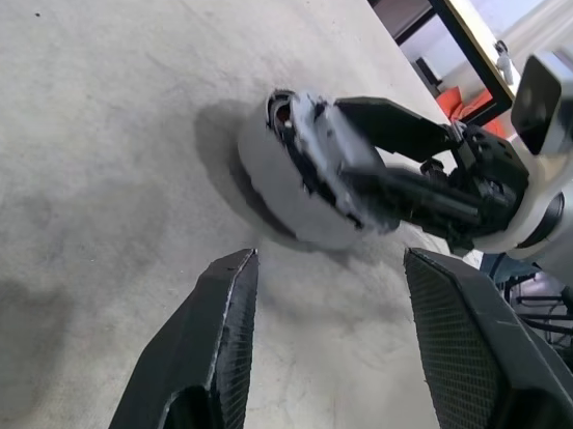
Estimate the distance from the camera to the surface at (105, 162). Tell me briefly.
Approximately 0.143 meters.
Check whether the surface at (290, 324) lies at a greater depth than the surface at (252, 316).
Yes
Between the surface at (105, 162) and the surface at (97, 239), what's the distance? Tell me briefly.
approx 0.034 meters
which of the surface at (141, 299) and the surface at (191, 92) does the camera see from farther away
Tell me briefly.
Farther: the surface at (191, 92)
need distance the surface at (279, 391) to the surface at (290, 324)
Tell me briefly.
The distance is about 0.029 meters.
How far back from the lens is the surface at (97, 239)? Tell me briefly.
0.123 meters, roughly.
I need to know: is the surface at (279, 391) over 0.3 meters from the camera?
No
